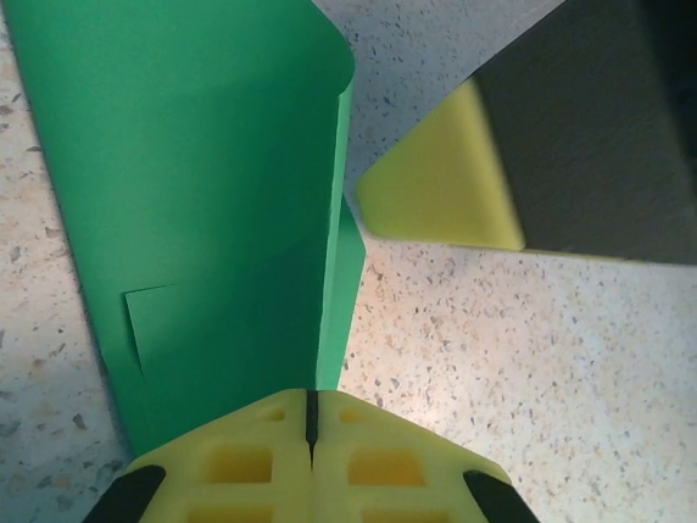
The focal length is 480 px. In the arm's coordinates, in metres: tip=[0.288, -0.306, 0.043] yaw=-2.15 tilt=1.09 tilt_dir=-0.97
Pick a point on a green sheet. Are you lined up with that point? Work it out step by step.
Green sheet: pixel (189, 94)
Spot straight below the gripper: (240, 431)
Error right in the image: about -0.027 m
Error up in the image: about 0.092 m
Image right, in the arm's axes = (cos(yaw), sin(yaw)) = (cos(-2.15), sin(-2.15)) = (-0.547, -0.837)
Image up, in the arm's axes = (-sin(yaw), cos(yaw)) = (0.837, -0.547)
Move = error right * image right + error up * image up = -0.027 * (-0.547, -0.837) + 0.092 * (0.837, -0.547) = (0.092, -0.028) m
Goal = tip + move = (0.288, -0.306) + (0.092, -0.028) = (0.380, -0.334) m
Length of the move = sqrt(0.092^2 + (-0.028)^2) = 0.096 m
Lined up (within 0.02 m)? 0.096 >= 0.02, so no
